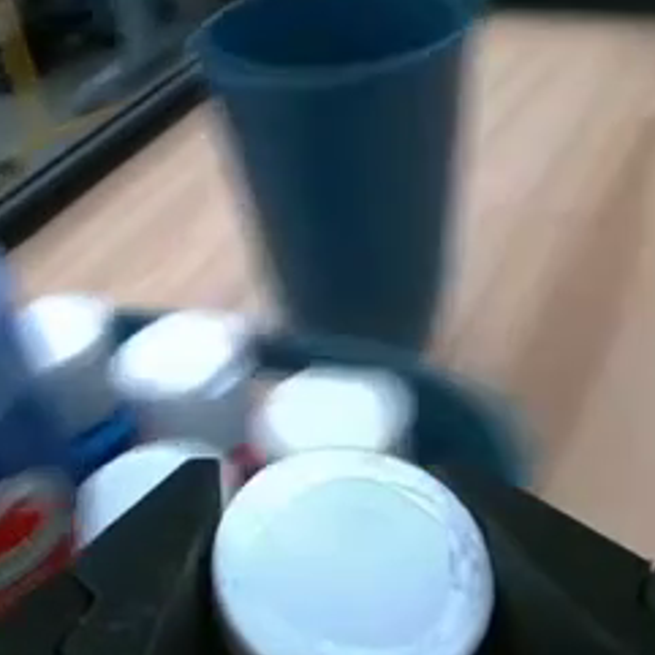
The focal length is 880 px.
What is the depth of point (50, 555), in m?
0.16
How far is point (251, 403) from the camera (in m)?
0.18
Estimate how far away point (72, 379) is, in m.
0.19
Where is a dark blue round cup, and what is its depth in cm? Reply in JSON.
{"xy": [327, 55], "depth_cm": 29.7}
